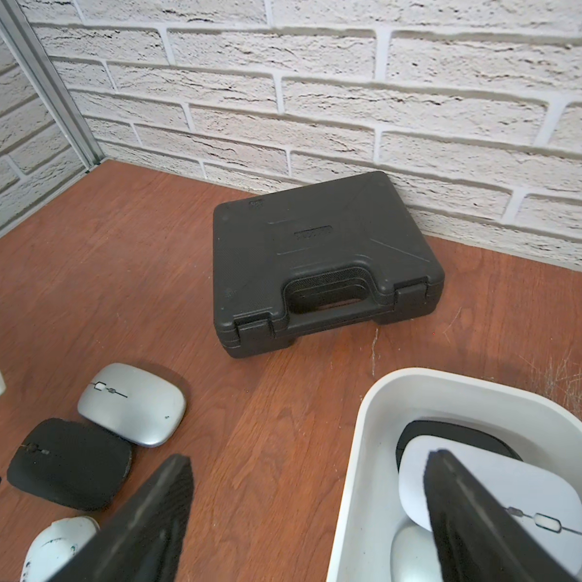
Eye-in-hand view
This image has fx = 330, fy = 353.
To grasp the mouse at column 130, row 401, the jaws have to slide left.
From where the picture was taken, the mouse at column 130, row 401 is about 12.7 inches away.
